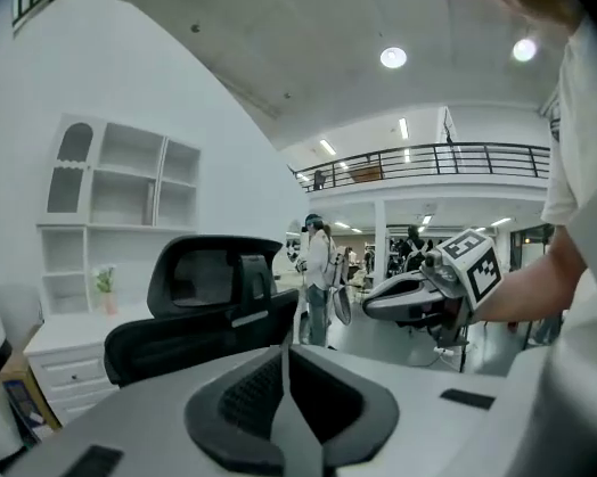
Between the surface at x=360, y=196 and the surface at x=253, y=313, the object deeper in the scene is the surface at x=360, y=196.
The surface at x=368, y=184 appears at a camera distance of 13.4 feet.
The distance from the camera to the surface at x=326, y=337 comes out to 6.1 feet.
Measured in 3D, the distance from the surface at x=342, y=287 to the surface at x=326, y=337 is 2.2 feet.
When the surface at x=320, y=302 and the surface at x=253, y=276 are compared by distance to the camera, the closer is the surface at x=253, y=276.
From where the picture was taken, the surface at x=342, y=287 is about 5.9 feet away.
